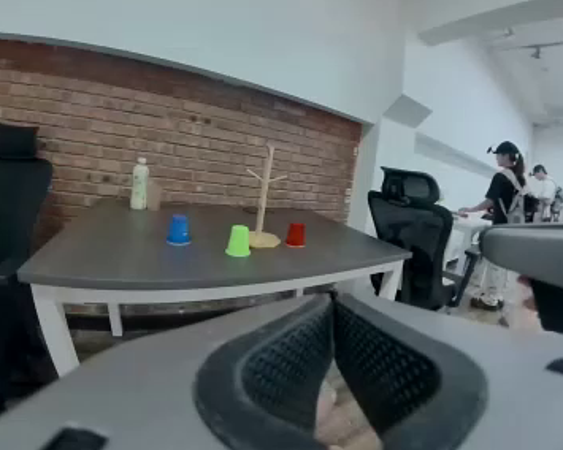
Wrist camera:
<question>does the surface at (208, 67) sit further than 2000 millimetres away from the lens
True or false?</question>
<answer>False</answer>
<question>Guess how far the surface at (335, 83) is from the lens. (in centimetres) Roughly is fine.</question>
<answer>126</answer>
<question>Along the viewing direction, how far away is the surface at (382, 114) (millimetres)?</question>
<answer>1407</answer>
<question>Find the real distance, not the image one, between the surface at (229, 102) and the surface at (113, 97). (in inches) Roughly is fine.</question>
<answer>23</answer>
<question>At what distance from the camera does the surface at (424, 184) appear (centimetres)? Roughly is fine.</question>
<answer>96</answer>
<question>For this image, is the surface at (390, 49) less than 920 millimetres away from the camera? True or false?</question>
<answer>False</answer>
